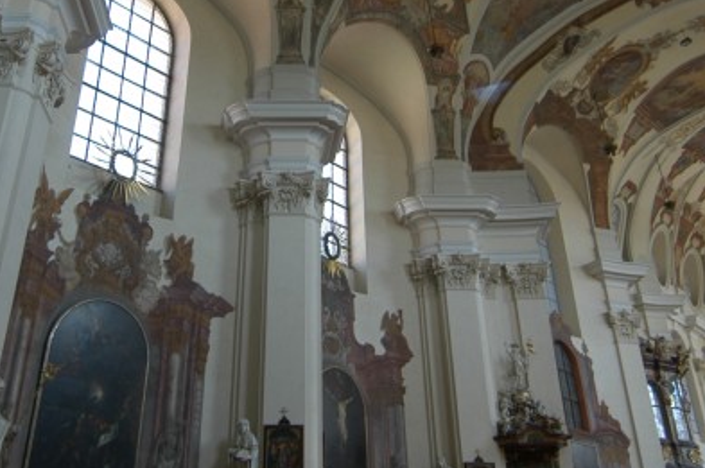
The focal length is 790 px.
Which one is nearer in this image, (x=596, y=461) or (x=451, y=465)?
(x=451, y=465)

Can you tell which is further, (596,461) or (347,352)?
(596,461)

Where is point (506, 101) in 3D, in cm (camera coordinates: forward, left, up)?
(1571, -299, 263)

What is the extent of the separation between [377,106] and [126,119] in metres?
5.73

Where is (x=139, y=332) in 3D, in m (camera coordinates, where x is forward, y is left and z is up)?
(9.10, 2.47, -1.13)

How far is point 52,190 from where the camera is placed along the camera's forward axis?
8.55 m

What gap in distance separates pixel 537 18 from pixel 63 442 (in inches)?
452

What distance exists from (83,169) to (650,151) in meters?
14.4

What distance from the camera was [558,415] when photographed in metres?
12.9

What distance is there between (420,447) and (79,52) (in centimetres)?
742

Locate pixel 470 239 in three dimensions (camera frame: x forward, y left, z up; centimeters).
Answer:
(1352, -193, -5)

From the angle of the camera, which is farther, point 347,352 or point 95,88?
point 347,352

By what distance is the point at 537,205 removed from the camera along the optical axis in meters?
14.4

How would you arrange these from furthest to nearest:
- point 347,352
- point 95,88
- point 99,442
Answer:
point 347,352 → point 95,88 → point 99,442

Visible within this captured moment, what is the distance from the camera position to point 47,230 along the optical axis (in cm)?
835

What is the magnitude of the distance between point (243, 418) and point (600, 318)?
9206mm

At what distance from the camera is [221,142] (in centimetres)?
1114

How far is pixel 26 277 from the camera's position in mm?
7891

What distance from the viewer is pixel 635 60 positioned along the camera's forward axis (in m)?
16.9

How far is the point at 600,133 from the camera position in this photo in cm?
1749

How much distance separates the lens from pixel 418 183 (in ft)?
46.0

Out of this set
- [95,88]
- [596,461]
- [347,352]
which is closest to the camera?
[95,88]

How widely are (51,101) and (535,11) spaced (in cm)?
1032
